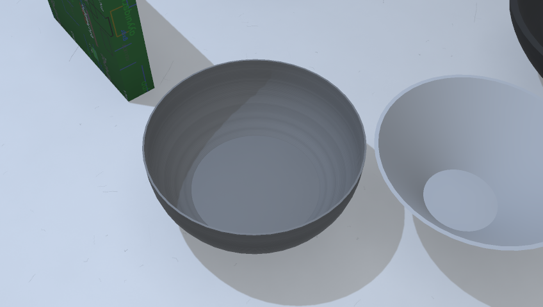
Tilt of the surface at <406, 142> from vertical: 37 deg
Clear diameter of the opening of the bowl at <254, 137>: 4.8 inches
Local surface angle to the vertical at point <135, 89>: 0 deg
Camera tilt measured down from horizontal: 53 deg
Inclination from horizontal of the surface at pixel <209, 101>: 71 deg
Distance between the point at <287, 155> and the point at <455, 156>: 4.2 inches
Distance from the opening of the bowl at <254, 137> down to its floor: 1.9 inches
